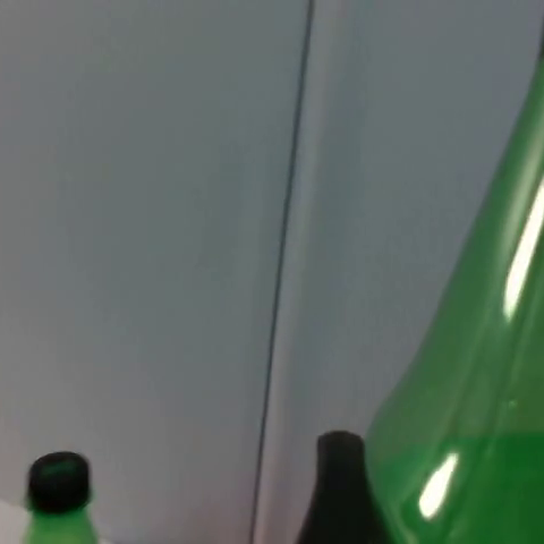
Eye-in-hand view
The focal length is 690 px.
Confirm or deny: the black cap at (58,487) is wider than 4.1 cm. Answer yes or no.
No
